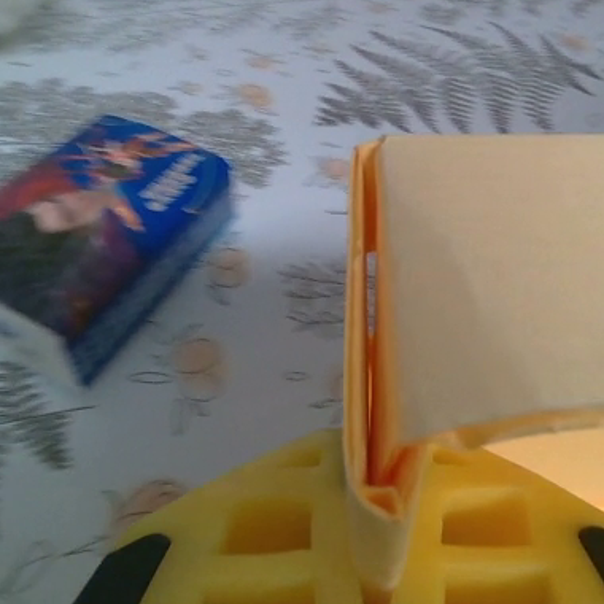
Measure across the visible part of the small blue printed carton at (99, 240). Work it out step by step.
True size ~ 5.2 cm
Edges: (22, 174), (164, 296)
Apparent size = sqrt((164 - 22)**2 + (296 - 174)**2) = 187 px
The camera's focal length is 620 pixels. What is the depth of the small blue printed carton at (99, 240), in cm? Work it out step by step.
Depth = focal length * true size / apparent size = 620 * 5.2 / 187 = 17.2 cm
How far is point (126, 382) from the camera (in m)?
0.163
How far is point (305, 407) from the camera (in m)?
0.165
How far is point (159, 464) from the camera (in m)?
0.149
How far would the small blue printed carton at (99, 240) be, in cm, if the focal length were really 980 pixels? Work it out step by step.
Depth = focal length * true size / apparent size = 980 * 5.2 / 187 = 27.3 cm
